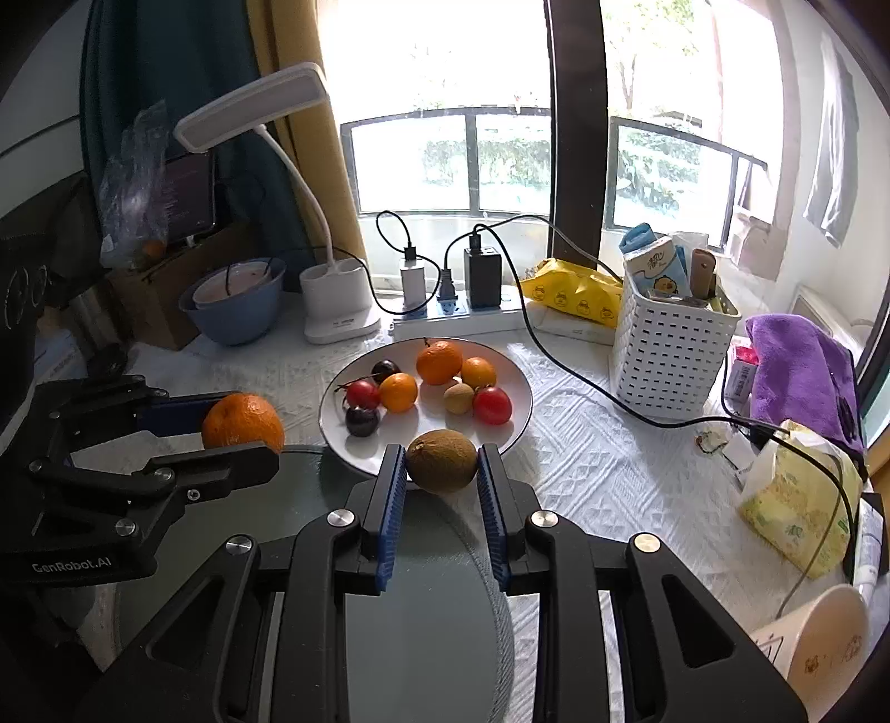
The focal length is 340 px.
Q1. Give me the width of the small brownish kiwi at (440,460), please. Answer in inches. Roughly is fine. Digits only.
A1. 1

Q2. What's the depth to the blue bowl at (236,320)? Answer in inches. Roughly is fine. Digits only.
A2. 15

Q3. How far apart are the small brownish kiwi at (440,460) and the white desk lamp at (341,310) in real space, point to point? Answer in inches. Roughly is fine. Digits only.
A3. 14

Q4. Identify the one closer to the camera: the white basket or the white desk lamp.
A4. white basket

